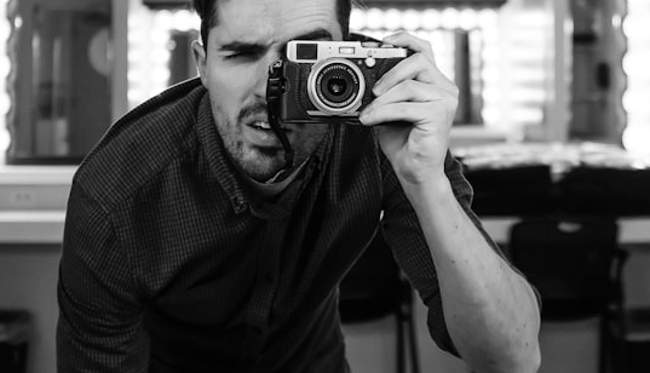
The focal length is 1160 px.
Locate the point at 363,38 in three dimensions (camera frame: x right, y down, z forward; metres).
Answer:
(0.04, -0.17, 1.33)

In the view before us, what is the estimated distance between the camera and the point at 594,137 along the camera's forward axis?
4.53 metres

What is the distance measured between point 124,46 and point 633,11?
6.60 feet

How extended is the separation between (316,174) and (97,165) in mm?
257

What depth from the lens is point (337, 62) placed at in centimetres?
119

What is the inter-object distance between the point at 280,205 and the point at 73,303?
0.85 feet

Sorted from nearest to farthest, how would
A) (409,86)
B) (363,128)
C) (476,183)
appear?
(409,86) < (363,128) < (476,183)

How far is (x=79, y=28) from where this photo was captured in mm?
4631

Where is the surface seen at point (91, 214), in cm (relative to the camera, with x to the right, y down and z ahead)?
(-26, 3, 132)

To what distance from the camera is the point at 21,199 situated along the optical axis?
14.3 feet

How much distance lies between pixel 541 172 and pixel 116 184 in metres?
2.87

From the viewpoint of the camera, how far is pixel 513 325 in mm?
1257

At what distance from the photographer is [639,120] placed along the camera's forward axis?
14.7ft

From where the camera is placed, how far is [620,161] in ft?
13.3

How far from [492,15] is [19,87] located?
190 centimetres

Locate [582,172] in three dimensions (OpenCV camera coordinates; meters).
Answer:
(0.90, -0.05, 4.03)

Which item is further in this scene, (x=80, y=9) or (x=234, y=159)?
(x=80, y=9)

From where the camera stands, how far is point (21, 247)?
14.8ft

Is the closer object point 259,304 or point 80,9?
point 259,304

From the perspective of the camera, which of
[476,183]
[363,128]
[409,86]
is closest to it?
[409,86]

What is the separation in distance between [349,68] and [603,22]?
3.53 meters

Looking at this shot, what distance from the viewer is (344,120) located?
1225 mm

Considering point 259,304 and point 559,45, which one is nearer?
point 259,304
